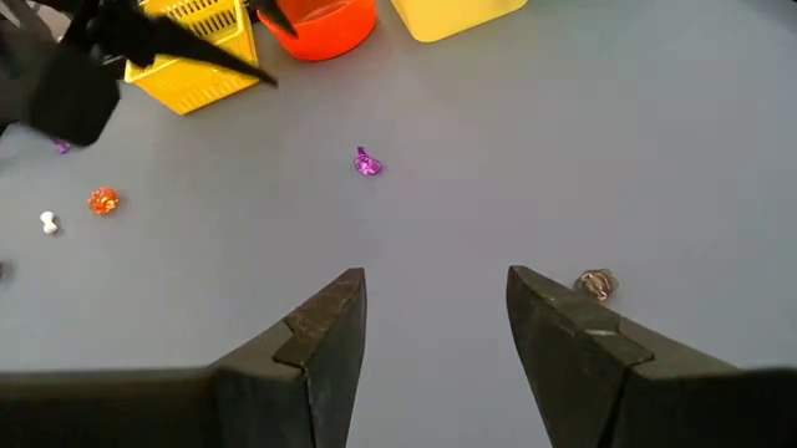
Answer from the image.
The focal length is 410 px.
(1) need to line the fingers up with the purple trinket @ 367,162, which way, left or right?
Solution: Left.
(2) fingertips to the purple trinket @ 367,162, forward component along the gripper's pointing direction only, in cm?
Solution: 20.2 cm.
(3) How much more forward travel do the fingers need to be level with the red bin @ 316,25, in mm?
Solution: 300 mm.
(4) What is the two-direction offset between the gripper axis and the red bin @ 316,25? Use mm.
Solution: 82 mm left, 93 mm up.
